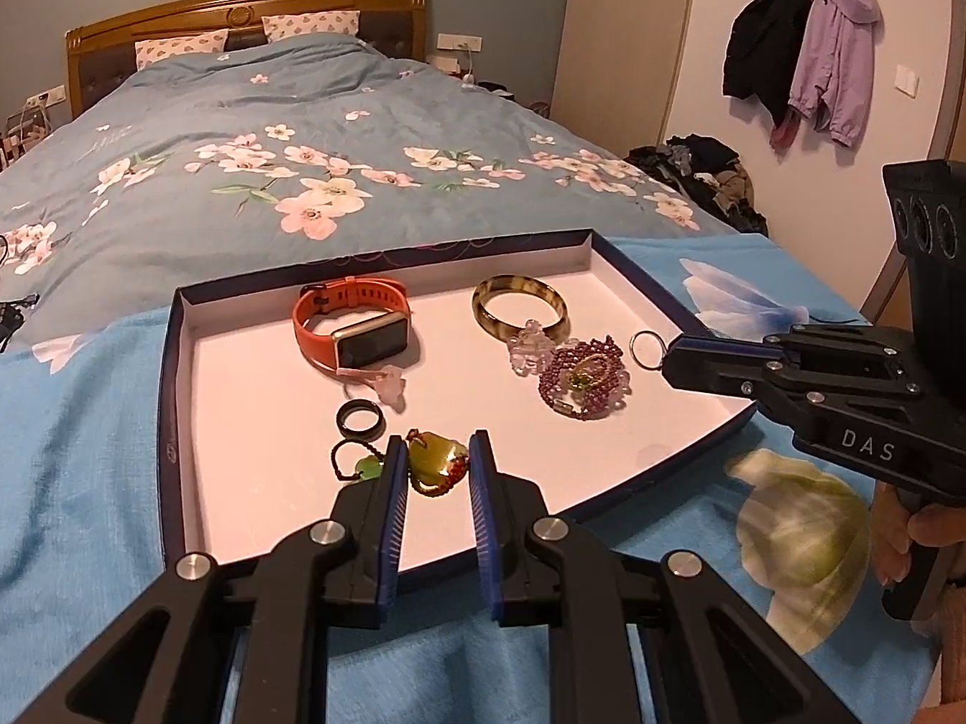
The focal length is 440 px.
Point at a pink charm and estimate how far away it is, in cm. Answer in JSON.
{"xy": [532, 351], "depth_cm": 24.1}
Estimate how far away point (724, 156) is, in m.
1.34
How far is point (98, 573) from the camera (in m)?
0.12
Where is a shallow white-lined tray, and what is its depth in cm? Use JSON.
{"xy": [256, 409], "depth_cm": 20.5}
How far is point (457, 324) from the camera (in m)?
0.27
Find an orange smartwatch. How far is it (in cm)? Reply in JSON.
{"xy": [360, 345], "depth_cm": 22.3}
